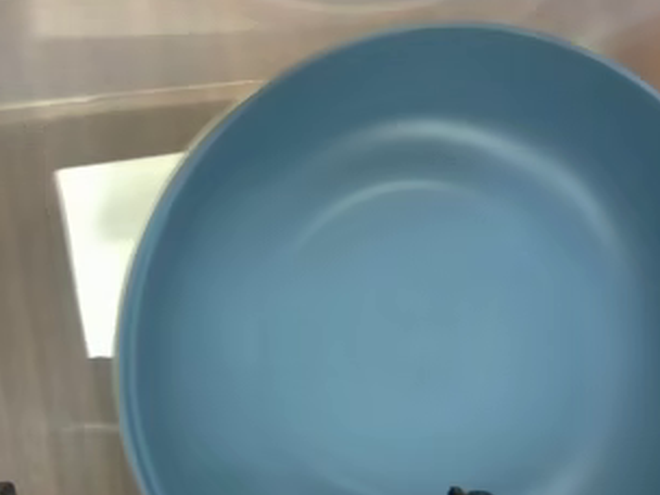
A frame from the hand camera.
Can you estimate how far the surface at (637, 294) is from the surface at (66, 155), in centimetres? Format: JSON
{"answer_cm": 22}
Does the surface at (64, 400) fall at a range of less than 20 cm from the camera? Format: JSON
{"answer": false}
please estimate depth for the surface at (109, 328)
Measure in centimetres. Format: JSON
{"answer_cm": 26}
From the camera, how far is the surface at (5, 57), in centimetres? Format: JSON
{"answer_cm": 24}
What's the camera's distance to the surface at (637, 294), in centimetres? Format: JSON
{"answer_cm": 28}
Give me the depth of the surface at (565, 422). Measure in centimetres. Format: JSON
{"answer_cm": 28}
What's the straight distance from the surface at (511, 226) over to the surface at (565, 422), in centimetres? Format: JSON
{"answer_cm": 8}
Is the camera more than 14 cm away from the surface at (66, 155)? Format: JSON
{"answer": true}
